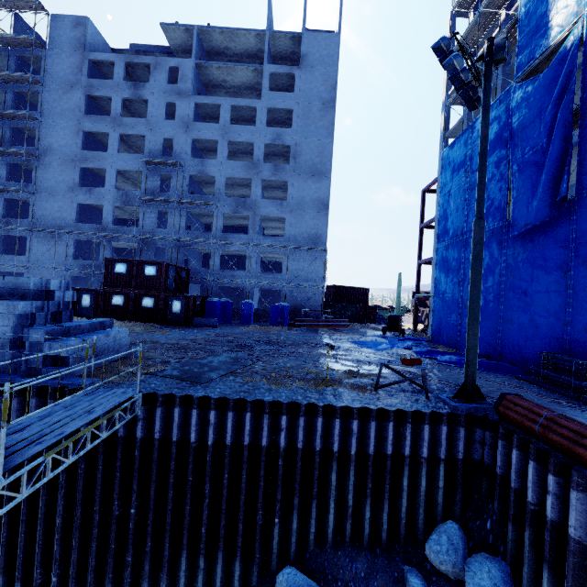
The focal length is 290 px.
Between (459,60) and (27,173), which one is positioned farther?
(27,173)

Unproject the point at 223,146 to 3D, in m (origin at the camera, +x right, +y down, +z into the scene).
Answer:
(-7.72, -16.21, 32.31)

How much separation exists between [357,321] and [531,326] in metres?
24.7

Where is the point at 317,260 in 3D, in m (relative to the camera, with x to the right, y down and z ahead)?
(2.66, -3.57, 32.16)

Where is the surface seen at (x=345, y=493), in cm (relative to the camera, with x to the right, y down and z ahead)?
(146, 563, 825)

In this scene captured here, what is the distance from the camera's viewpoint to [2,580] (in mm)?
8102

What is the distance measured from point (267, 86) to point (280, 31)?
6459 millimetres

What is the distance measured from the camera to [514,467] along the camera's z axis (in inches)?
278

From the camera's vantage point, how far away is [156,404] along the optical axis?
324 inches

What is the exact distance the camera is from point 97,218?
3625cm

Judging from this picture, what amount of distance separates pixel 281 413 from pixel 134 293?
20.6m

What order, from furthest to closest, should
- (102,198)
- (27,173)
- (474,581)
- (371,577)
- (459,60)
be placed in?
1. (27,173)
2. (102,198)
3. (459,60)
4. (371,577)
5. (474,581)

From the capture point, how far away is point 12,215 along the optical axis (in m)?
33.6

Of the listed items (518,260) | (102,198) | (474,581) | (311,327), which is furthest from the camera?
(102,198)

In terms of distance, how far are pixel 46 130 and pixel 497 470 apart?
46527 millimetres

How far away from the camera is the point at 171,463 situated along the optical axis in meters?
8.16

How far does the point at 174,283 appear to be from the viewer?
26406mm

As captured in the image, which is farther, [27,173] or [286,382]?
[27,173]

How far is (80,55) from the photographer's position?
32.4 meters

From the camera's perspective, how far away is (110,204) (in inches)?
1266

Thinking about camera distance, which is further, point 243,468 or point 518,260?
point 518,260

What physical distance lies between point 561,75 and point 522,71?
144 inches

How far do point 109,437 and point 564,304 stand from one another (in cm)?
1776
